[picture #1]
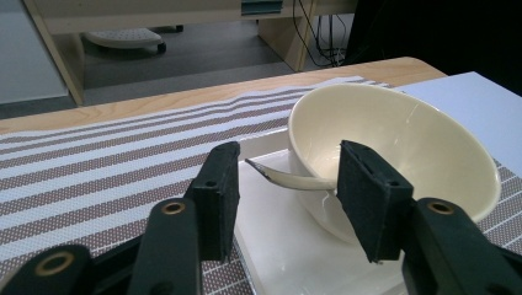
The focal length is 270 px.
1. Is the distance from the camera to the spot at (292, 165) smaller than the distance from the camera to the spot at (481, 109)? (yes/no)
Yes
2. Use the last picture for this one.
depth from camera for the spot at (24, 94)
109 centimeters
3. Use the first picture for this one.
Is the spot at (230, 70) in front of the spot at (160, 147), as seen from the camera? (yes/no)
No
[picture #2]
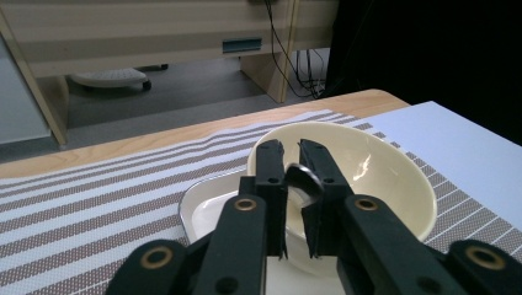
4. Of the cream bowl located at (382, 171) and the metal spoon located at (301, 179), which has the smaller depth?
The metal spoon
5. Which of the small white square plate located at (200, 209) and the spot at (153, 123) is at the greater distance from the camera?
The spot at (153, 123)
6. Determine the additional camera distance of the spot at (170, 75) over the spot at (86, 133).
57 centimeters
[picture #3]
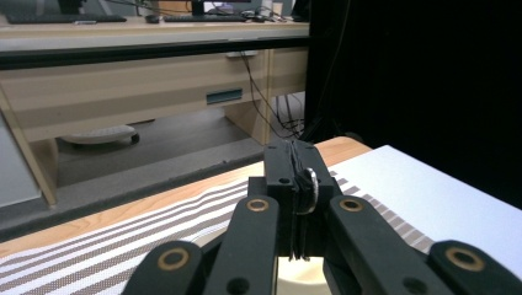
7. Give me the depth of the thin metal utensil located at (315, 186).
8 centimeters
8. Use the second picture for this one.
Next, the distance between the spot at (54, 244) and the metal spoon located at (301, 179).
21 centimeters
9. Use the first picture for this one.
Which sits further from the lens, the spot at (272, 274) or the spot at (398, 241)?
The spot at (272, 274)
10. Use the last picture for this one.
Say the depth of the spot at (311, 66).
130 centimeters
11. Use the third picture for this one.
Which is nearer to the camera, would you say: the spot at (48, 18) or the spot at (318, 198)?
The spot at (318, 198)
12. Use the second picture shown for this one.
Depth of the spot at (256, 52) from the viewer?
137 centimeters
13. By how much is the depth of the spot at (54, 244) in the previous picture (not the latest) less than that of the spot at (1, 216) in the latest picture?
94 centimeters
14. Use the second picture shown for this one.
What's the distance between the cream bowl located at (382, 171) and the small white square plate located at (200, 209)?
15 centimeters
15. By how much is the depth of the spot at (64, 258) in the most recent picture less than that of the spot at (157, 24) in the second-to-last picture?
82 centimeters
